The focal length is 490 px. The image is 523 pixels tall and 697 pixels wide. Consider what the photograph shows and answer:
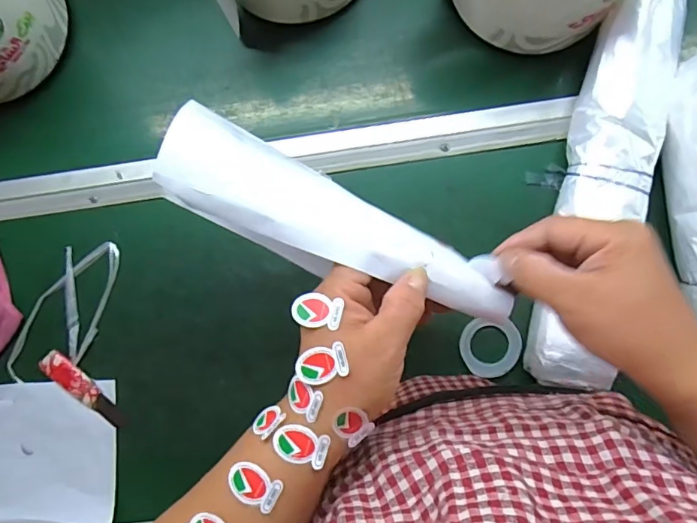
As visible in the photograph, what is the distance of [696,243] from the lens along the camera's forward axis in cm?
43.8

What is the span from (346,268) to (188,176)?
102 mm

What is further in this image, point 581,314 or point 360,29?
point 360,29

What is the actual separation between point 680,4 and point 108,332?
0.61 m

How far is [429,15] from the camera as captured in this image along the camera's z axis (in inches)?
19.66

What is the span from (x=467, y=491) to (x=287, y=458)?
95mm

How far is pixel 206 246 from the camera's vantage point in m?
0.51

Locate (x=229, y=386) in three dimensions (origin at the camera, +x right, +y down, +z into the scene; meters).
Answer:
(-0.124, 0.130, 0.510)

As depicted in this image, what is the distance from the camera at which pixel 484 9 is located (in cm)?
44.4

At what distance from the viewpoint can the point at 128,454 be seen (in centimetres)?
50.7

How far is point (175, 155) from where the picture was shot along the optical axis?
0.28m

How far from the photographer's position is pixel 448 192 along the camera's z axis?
1.604 feet

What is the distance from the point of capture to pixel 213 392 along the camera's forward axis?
50.6 cm

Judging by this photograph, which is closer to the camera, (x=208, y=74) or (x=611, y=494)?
(x=611, y=494)

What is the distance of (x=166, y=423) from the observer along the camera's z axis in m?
0.50

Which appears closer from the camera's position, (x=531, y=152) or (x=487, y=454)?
(x=487, y=454)

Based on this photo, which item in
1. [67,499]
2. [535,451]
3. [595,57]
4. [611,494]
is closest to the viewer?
[611,494]

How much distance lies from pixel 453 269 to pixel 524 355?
0.21 meters

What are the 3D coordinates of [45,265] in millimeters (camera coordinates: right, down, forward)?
(-318, 4, 515)

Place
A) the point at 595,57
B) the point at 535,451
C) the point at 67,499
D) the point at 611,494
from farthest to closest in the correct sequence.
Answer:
the point at 67,499
the point at 595,57
the point at 535,451
the point at 611,494

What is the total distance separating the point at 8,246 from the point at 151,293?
0.541 feet

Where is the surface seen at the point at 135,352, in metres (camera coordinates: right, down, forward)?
(-0.218, 0.094, 0.503)

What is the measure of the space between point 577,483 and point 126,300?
0.44 meters
